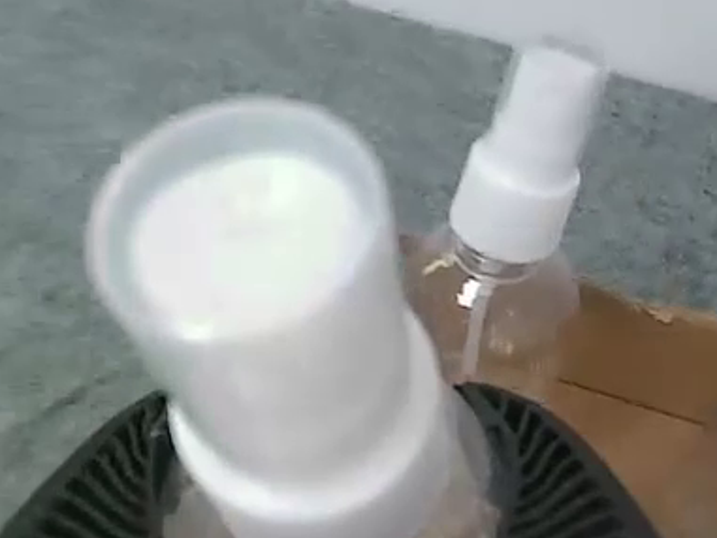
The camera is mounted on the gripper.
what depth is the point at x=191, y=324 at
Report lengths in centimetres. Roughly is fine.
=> ~7 centimetres
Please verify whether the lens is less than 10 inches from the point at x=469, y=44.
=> no
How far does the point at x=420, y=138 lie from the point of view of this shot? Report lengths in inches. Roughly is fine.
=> ~18 inches
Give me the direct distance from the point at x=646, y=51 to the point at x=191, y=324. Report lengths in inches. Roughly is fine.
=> ~19 inches
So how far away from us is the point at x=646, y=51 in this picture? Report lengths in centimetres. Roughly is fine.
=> ~49 centimetres
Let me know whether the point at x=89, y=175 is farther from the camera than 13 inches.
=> yes
